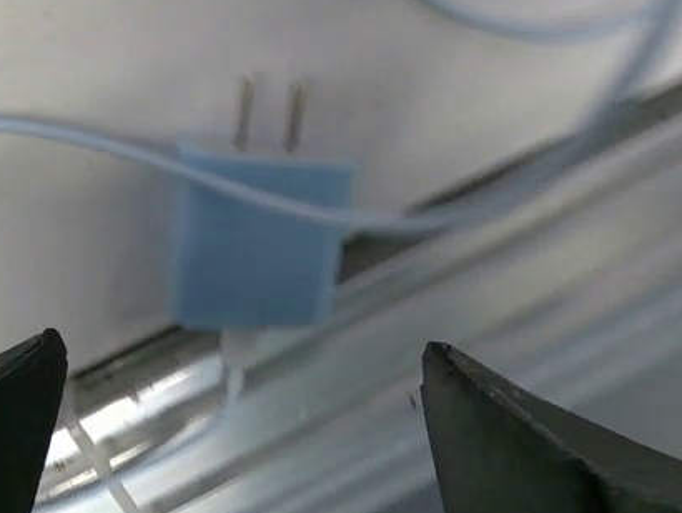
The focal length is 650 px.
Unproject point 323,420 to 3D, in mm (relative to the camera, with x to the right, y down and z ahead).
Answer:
(-6, 53, 209)

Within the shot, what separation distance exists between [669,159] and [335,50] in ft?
0.396

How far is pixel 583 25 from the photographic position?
19.1cm

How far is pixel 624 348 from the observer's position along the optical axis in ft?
0.811

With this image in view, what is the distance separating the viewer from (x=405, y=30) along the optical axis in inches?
6.77

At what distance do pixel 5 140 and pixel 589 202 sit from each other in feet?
0.563

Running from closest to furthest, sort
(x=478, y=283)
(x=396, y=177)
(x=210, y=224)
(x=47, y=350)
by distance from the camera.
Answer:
(x=47, y=350), (x=210, y=224), (x=396, y=177), (x=478, y=283)

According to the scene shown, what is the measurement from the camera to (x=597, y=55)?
0.647 feet

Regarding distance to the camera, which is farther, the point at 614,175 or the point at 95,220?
the point at 614,175

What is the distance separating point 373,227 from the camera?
0.191 meters

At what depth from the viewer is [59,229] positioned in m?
0.157

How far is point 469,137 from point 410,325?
0.060 m

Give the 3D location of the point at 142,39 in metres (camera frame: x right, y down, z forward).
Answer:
(-0.046, -0.051, 0.148)

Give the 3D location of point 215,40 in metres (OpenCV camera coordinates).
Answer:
(-0.030, -0.052, 0.155)

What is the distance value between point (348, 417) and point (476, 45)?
118mm

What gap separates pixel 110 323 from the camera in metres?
0.171

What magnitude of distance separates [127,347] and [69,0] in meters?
0.090

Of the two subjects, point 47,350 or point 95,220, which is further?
point 95,220

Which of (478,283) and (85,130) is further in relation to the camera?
(478,283)

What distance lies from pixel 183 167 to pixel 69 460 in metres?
0.094

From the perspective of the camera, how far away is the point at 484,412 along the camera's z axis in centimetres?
10.8

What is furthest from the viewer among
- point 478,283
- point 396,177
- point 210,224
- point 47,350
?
point 478,283

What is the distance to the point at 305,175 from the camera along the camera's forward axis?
0.512 ft
